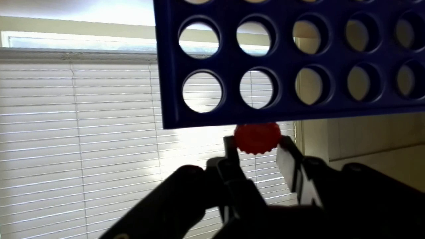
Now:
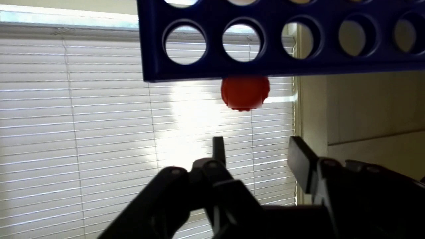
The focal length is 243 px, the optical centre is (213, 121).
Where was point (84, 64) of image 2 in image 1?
[89, 87]
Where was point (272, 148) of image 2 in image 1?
[274, 165]
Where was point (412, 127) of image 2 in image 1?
[412, 141]
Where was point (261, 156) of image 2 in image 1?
[264, 173]
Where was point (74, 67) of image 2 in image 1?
[81, 90]
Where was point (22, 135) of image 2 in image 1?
[28, 158]
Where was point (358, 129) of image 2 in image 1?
[359, 144]
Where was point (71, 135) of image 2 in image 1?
[76, 157]
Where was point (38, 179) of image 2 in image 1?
[42, 202]
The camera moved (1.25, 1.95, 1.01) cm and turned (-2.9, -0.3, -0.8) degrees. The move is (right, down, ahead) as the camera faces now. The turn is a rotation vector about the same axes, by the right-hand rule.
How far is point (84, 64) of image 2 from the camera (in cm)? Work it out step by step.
Match in image 1: (89, 87)
Lens distortion: small
Corrected for the turn = (89, 87) rotated by (2.9, 0.3, 0.8) degrees = (90, 73)
Shift in y = 73 - 64 = 9 px, too small to triangulate
Estimated depth ≈ 63.2 cm
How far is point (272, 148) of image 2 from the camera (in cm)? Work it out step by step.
Match in image 1: (274, 165)
Lens distortion: small
Corrected for the turn = (274, 165) rotated by (2.9, 0.3, 0.8) degrees = (274, 153)
Shift in y = 153 - 148 = 5 px, too small to triangulate
Estimated depth ≈ 86.7 cm
